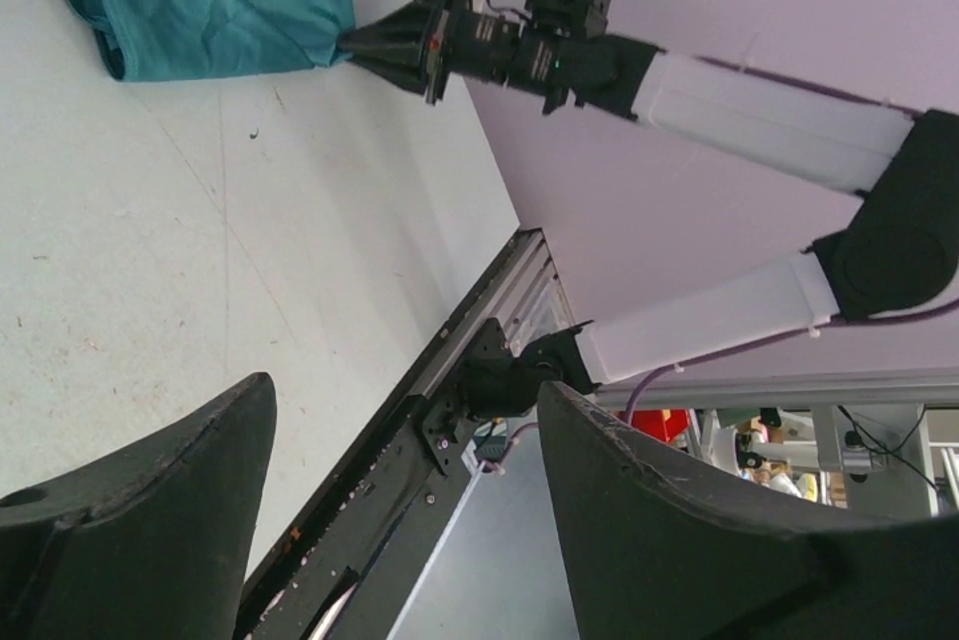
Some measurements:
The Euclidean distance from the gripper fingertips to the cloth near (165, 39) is 33.2 cm.
